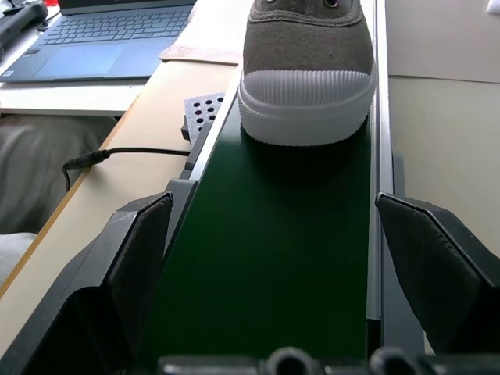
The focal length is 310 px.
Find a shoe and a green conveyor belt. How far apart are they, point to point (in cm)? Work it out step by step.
Shoe: at (306, 90), depth ≈ 13.5 cm
Green conveyor belt: at (287, 246), depth ≈ 12.5 cm
Offset across the image ≈ 6.8 cm
Depth offset = 13.5 − 12.5 = 1.0 cm
Total distance = √(offset across the image² + depth offset²) = √(6.8² + 1.0²) = 6.9 cm
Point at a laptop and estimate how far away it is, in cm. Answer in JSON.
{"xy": [103, 39], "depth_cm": 49.2}
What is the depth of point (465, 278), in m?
0.062
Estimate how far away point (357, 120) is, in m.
0.149
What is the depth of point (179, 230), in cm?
13.3
